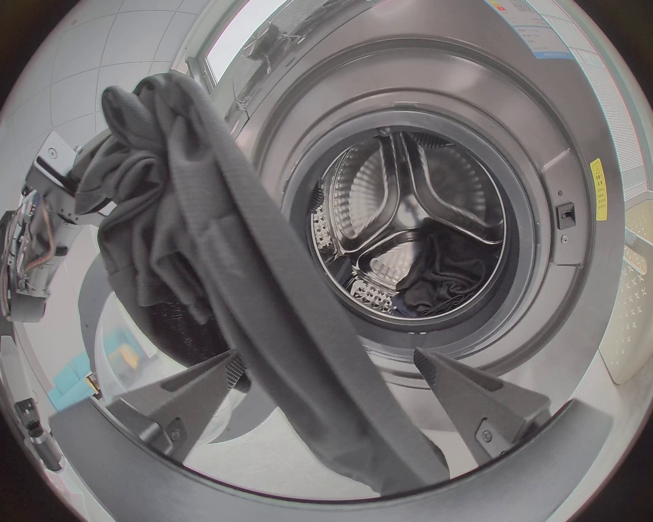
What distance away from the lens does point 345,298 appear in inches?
13.25

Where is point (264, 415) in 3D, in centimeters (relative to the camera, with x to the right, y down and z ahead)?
(-12.5, 31.0, 27.0)

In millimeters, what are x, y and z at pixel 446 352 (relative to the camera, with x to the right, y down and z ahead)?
(160, 124, 193)

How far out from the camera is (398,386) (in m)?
0.26

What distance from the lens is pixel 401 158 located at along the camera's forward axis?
0.37 metres

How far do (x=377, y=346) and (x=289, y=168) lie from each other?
0.955 ft

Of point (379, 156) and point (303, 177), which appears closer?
point (303, 177)

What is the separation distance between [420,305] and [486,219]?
0.901ft

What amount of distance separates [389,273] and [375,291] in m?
0.07

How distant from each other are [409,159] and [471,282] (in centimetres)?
30.3

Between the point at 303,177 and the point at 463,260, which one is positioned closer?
the point at 303,177

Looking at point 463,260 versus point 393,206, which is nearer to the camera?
point 463,260

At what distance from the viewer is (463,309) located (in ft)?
0.72

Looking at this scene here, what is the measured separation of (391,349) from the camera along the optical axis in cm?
24.6

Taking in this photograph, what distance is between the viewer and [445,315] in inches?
9.70

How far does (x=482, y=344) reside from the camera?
0.523 feet

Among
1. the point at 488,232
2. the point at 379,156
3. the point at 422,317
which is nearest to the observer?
the point at 422,317

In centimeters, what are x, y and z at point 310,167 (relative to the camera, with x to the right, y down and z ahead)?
(-1.9, -10.7, 18.8)

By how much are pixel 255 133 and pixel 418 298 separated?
0.38 meters

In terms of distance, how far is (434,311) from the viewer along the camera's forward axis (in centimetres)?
27.3

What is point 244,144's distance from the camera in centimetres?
21.5

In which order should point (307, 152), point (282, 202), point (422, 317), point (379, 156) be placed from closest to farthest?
point (307, 152) < point (282, 202) < point (422, 317) < point (379, 156)

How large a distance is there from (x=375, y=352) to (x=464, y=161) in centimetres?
44.5
